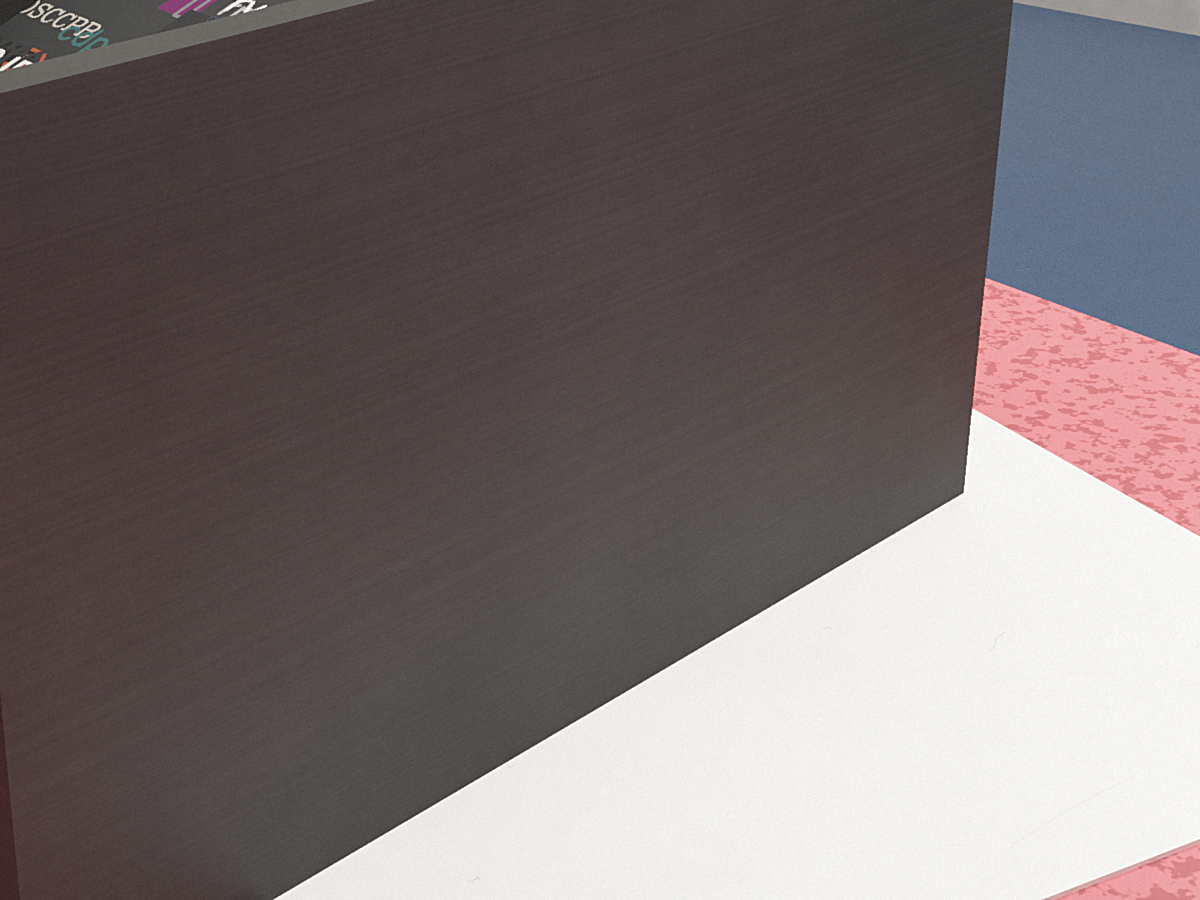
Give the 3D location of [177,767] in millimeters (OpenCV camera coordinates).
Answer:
(-76, 57, 426)

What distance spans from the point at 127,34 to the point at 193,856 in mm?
188

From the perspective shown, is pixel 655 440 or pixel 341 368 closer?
pixel 341 368

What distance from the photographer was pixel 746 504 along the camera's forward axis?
1.793 ft

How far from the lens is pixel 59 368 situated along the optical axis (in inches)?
14.88

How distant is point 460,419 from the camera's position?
1.504 feet

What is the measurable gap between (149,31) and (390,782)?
173 millimetres

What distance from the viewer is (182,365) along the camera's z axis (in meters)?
0.398

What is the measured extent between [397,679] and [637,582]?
0.074 m

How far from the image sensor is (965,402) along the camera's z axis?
2.010 ft

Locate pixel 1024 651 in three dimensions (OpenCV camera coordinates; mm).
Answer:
(98, 47, 552)

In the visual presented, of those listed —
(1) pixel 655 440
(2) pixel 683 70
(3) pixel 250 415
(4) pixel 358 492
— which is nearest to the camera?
(3) pixel 250 415

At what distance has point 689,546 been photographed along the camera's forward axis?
1.750 feet

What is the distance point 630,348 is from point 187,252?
127mm

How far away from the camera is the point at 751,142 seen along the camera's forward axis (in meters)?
0.505

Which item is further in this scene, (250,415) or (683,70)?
(683,70)

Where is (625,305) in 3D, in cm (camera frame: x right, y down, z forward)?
(0.5, -3.0, 48.8)

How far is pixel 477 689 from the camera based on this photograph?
48.8cm

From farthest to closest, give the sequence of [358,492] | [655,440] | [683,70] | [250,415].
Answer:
[655,440] > [683,70] > [358,492] > [250,415]

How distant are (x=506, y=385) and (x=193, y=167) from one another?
0.098 metres

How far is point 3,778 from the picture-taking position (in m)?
0.397

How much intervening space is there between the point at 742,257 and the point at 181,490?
15.7 centimetres
